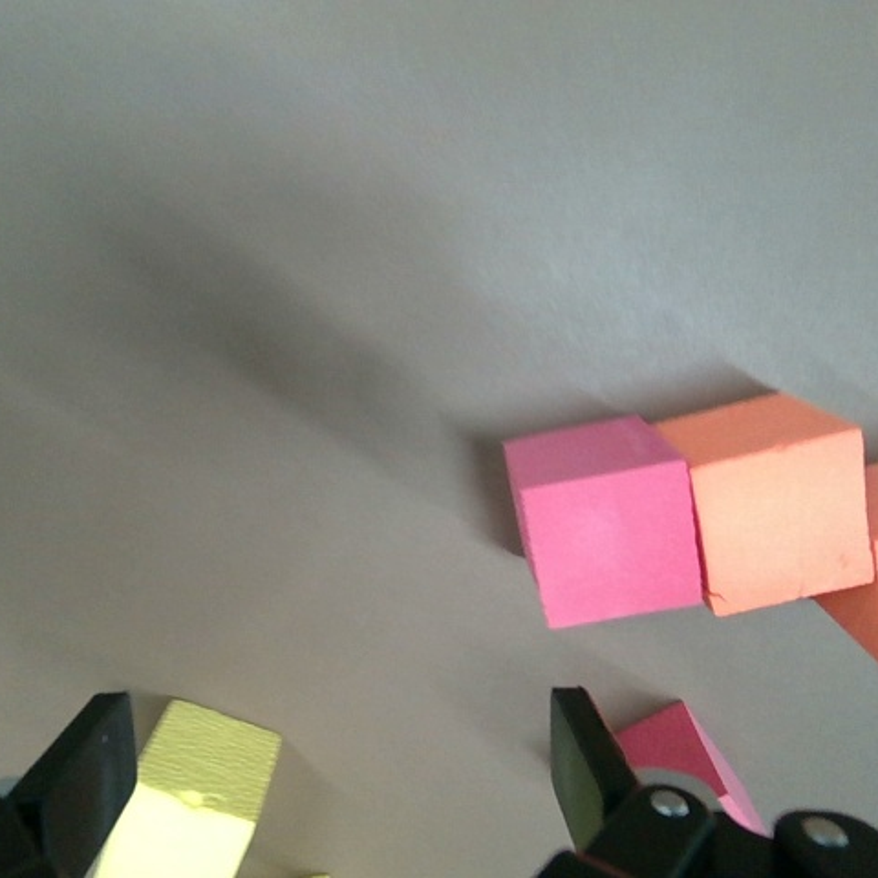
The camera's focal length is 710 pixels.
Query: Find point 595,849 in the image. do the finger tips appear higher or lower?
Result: The finger tips are higher in the image.
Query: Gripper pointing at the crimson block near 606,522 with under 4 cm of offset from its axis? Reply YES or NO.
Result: NO
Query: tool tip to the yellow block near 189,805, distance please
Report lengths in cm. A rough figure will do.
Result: It measures 19 cm.
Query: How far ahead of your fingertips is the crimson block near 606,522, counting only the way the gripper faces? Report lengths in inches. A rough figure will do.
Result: That'd be 4 in.
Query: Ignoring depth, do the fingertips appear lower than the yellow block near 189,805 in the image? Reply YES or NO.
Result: NO.
